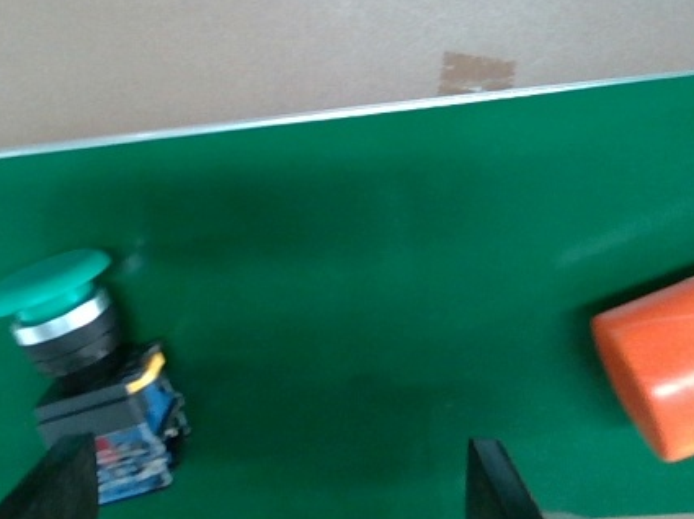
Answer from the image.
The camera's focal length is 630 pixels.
[request] How far must the end effector move forward until its tips are level with the green-capped push-button at [43, 291]?
[reply] 0.035 metres
[request] By how much, and which way, is the green-capped push-button at [43, 291] off to the side of the gripper?
[reply] 0.077 metres to the left
[request] lateral delta fingertips to the green tray at [369, 286]
[reply] 0.024 metres to the right
[request] In the gripper's own frame, where vertically is the green-capped push-button at [43, 291] compared with the gripper's line of pointing?
[reply] 0.036 metres up
[request] Estimate how much forward motion is left before the fingertips draw even with the green tray at [369, 286].
[reply] 0.044 metres
